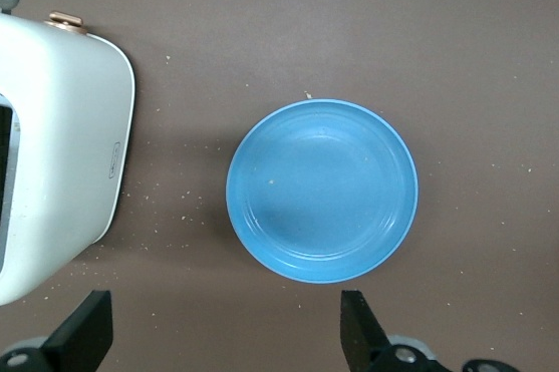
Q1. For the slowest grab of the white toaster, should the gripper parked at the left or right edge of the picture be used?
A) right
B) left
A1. A) right

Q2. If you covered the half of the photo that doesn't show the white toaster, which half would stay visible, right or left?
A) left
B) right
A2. A) left

